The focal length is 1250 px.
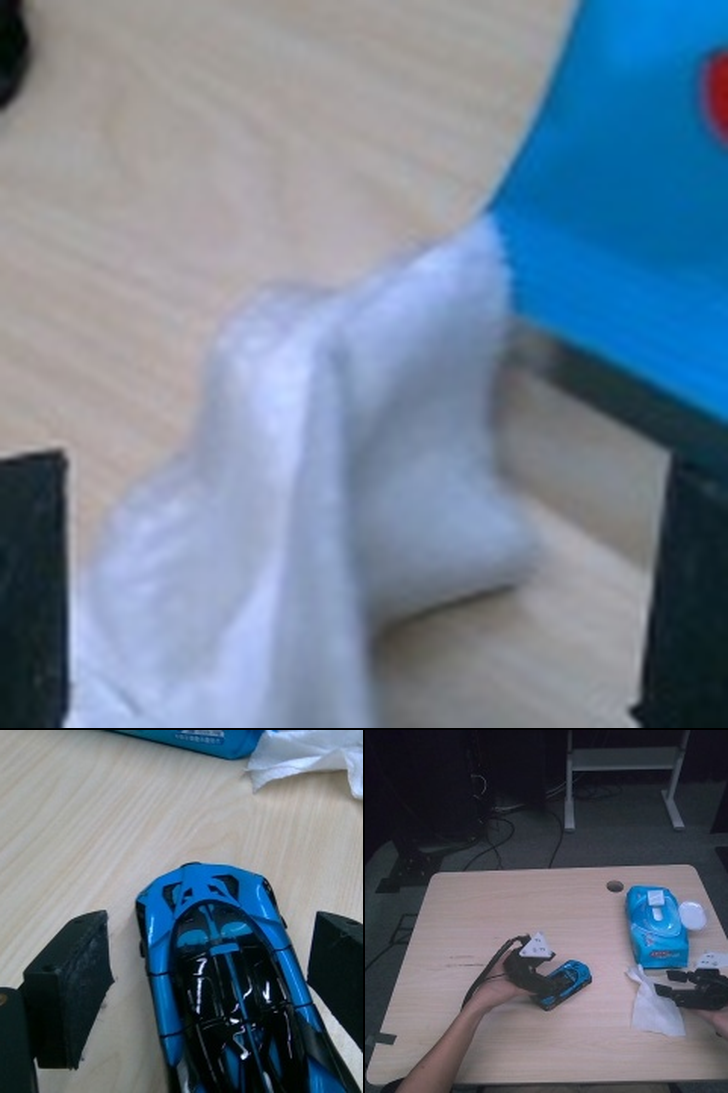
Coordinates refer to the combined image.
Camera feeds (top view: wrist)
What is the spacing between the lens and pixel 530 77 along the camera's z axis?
22.1cm

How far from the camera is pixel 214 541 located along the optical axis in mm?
140

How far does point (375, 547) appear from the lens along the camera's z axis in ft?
0.48

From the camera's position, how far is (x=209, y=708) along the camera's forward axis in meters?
0.13

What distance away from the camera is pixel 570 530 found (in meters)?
0.16

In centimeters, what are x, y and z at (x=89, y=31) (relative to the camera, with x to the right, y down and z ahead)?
(-5.5, -6.5, 24.6)

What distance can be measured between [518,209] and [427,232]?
4.1 centimetres

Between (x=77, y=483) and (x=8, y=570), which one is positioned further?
(x=77, y=483)

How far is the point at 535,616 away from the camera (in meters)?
0.15

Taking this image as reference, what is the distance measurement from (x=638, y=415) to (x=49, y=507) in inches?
3.97

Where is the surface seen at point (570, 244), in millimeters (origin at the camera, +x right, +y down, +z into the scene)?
(24, -14, 155)

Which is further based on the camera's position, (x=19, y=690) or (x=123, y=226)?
(x=123, y=226)

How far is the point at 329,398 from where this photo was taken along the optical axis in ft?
0.45

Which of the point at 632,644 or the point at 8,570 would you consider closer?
the point at 8,570

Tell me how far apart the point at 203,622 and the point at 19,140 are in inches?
4.82

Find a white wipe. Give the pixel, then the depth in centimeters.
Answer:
(288,628), 12.8 centimeters

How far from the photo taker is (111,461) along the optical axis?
0.572ft

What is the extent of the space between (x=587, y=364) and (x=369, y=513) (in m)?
0.05
